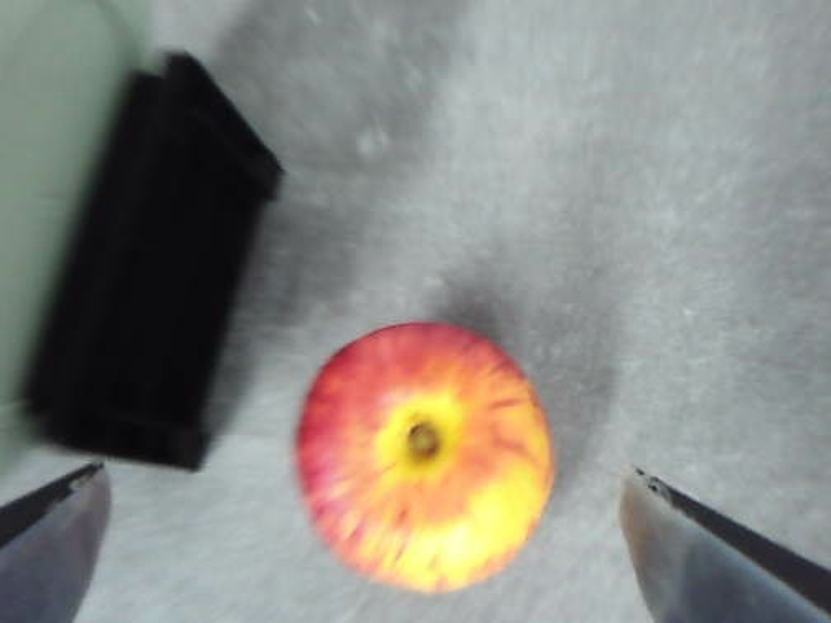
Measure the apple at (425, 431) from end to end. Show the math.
Actual span: about 6.8 cm
Opposite edges: (425, 323), (425, 590)
Span in the image = 590 - 323 = 267 px
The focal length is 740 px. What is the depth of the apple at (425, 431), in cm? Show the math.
Distance from the camera = focal length * actual span / span in the image = 740 * 6.8 / 267 = 18.8 cm
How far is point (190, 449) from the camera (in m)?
0.260
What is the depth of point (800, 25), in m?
0.254
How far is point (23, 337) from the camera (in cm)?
19.2
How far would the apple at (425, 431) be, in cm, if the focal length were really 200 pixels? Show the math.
Distance from the camera = focal length * actual span / span in the image = 200 * 6.8 / 267 = 5.1 cm
